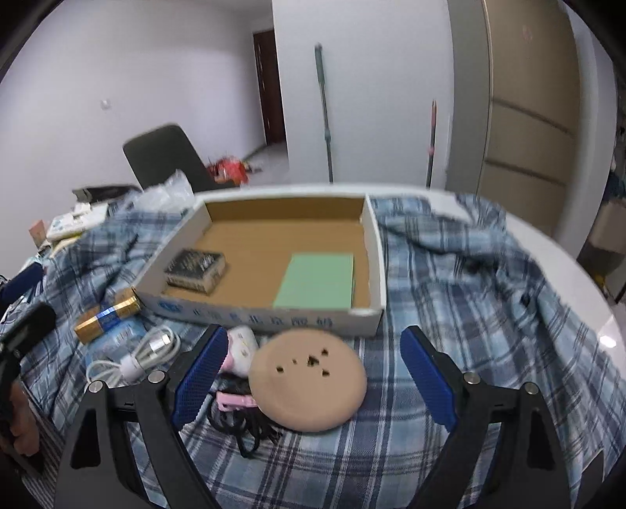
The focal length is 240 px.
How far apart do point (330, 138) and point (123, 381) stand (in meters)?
1.357

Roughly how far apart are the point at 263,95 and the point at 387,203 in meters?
4.111

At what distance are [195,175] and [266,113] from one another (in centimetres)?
341.6

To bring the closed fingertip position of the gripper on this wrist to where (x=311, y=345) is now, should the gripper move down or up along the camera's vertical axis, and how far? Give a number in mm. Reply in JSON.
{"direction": "down", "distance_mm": 25}

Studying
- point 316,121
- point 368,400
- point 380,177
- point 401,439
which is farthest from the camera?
point 380,177

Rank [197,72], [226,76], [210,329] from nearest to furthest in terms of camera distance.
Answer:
[210,329] → [197,72] → [226,76]

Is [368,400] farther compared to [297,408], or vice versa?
[368,400]

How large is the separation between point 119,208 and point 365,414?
1.879ft

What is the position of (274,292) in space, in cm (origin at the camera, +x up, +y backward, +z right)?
(-3.1, -23.8, -3.7)

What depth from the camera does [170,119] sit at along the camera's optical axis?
5.575ft

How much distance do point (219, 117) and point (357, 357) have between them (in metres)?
3.205

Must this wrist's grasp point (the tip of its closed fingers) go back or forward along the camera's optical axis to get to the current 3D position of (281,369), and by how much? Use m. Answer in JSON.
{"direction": "forward", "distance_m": 0.022}

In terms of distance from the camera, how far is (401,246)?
282mm

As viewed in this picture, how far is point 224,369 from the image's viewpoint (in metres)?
0.159

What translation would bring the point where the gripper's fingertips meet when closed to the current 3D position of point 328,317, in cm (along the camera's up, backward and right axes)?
(-0.5, -4.6, 1.1)

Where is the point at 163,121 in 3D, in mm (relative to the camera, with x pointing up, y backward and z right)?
(1282, -1621, -1362)

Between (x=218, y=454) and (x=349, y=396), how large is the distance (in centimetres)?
10.5

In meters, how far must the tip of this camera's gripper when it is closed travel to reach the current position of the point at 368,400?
0.079

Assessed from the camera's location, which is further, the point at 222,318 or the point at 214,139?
the point at 214,139

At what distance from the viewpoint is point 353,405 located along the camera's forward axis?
0.133 m

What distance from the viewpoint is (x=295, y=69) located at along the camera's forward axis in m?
0.999

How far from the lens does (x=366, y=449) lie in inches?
4.79

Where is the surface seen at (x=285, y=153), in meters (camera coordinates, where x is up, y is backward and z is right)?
(1.653, -3.401, -0.406)

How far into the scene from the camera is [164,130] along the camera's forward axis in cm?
72.9

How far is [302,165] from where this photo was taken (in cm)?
136.9

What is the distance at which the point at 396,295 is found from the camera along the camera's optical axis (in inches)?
8.95
